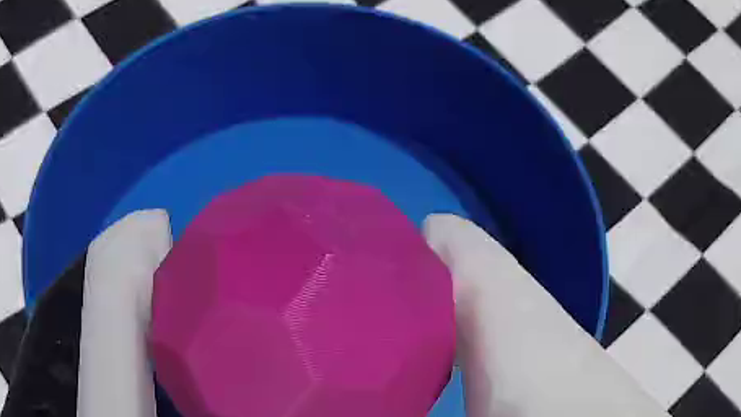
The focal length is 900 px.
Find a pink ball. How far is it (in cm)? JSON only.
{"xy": [303, 324], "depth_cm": 8.3}
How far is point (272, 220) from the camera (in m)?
0.093
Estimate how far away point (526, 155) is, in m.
0.172
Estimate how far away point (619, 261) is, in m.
0.189
